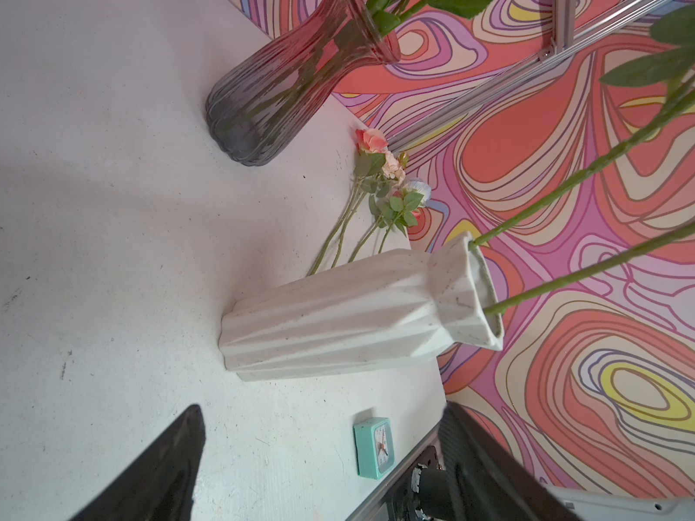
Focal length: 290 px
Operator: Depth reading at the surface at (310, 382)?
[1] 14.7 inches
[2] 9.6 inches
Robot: [1] 14.7 inches
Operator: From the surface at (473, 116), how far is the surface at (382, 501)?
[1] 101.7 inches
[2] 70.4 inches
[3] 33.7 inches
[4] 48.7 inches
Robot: [3] 33.7 inches
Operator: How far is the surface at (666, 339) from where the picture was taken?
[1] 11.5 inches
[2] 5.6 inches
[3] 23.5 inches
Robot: [3] 23.5 inches
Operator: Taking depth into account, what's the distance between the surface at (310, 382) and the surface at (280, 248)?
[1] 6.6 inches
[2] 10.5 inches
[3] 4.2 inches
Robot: [1] 6.6 inches
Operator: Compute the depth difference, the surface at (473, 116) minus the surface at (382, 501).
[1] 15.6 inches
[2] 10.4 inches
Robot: [1] 15.6 inches
